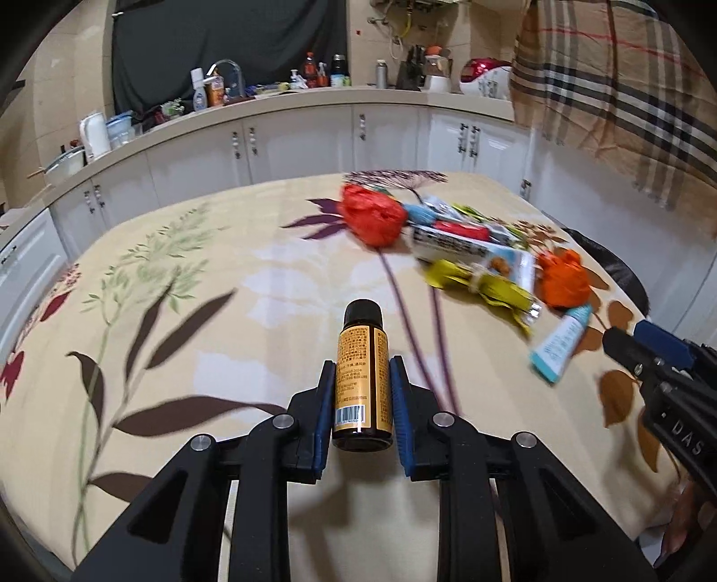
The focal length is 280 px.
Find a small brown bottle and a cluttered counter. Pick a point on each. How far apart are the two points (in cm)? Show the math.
Small brown bottle: pixel (362, 376), depth ≈ 10.4 cm
Cluttered counter: pixel (215, 94), depth ≈ 105.1 cm
Difference across the image ≈ 145.0 cm
Depth difference = 105.1 − 10.4 = 94.7 cm
Total distance = √(difference across the image² + depth difference²) = √(145.0² + 94.7²) = 173.2 cm
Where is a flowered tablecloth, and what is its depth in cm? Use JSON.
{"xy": [179, 313], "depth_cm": 18.1}
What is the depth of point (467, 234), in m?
0.22
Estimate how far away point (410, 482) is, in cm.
10.2
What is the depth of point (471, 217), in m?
0.26
